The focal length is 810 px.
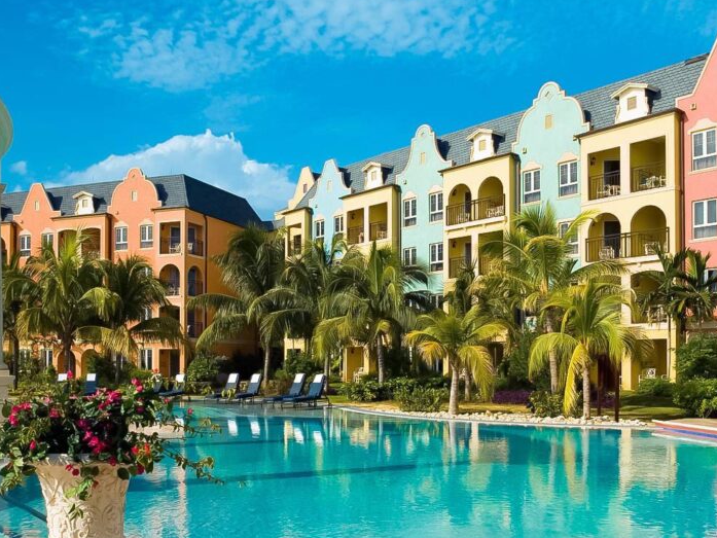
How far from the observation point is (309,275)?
113 ft

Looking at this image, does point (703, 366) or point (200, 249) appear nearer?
point (703, 366)

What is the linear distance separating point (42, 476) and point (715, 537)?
299 inches

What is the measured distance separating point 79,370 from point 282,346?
1201 centimetres

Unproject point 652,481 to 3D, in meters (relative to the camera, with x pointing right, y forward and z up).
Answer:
(4.57, 12.87, -3.31)

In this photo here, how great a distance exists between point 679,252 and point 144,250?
99.1ft

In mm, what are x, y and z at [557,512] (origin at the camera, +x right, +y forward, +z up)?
(2552, 10614, -3139)

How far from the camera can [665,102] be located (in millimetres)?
31071

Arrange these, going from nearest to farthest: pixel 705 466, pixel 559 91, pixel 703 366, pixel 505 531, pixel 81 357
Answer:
1. pixel 505 531
2. pixel 705 466
3. pixel 703 366
4. pixel 559 91
5. pixel 81 357

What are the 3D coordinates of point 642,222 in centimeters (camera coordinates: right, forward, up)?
(1085, 3147, 178)

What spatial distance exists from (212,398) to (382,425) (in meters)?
12.7

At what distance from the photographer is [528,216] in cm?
2691

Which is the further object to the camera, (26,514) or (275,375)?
(275,375)

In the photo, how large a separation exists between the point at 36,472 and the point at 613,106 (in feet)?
103

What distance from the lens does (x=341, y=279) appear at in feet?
107

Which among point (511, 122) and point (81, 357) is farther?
point (81, 357)

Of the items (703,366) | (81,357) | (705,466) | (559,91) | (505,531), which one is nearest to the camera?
(505,531)

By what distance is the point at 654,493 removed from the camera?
39.1 ft

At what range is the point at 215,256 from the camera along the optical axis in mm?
43004

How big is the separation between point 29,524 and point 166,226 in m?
38.4

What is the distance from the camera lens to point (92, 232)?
159ft

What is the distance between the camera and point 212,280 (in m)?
48.3

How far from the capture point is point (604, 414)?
23.6 meters
